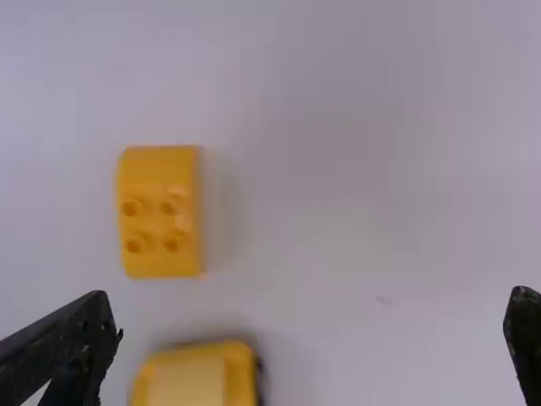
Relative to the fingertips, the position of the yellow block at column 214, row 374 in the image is lower.
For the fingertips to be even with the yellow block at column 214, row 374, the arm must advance 0.046 meters.
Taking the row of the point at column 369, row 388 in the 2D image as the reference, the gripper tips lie above it.
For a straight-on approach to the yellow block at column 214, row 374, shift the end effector 0.041 meters to the left and 0.085 meters down.
